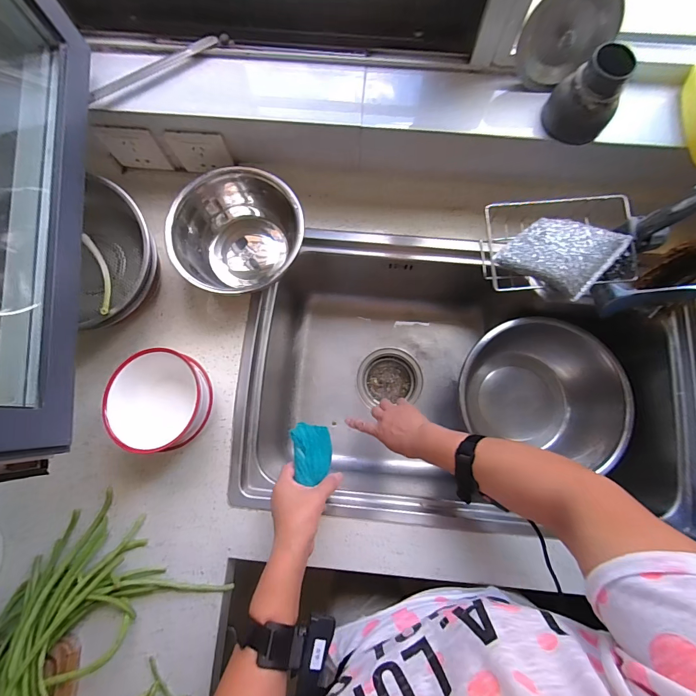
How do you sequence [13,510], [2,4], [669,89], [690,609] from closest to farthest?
[690,609] < [2,4] < [669,89] < [13,510]

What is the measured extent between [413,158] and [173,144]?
0.367 metres

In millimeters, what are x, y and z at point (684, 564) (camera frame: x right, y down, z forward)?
(220, 141, 237)

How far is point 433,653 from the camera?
315 mm

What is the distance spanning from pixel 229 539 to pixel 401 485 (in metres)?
0.386

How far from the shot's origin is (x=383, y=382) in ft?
2.701

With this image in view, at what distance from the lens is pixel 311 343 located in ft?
2.582

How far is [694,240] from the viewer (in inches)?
19.28

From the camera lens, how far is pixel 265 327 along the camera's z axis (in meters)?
0.599

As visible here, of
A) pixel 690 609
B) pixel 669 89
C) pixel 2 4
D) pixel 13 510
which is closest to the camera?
pixel 690 609

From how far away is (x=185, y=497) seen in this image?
54.1 centimetres

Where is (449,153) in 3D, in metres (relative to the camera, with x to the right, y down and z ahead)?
(0.159, -0.304, 0.566)

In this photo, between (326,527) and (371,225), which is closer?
(326,527)

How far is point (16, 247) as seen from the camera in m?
0.388

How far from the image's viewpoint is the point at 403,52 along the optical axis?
1.647 ft

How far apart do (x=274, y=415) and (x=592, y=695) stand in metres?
0.574

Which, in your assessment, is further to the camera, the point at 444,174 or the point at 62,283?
the point at 444,174

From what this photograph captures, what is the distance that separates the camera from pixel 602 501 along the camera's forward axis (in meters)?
0.312

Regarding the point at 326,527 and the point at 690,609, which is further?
the point at 326,527

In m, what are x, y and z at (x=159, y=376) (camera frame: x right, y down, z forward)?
(-0.272, 0.042, 0.525)

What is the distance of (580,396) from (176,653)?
0.753 m

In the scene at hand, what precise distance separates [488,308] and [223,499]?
0.613 meters

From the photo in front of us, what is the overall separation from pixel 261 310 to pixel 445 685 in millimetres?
503
